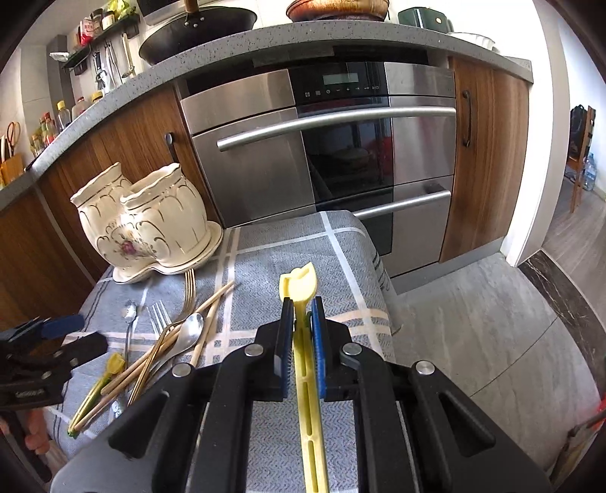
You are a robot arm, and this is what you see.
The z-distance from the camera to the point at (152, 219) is 197 mm.
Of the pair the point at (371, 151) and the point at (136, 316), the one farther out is the point at (371, 151).
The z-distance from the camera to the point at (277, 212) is 492 mm.
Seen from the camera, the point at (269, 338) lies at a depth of 90 mm.
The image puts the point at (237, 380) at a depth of 63 mm.
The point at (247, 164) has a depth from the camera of 417 mm.
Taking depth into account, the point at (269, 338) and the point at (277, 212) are 420 mm apart.
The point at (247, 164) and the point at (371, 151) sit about 257 mm from each other.
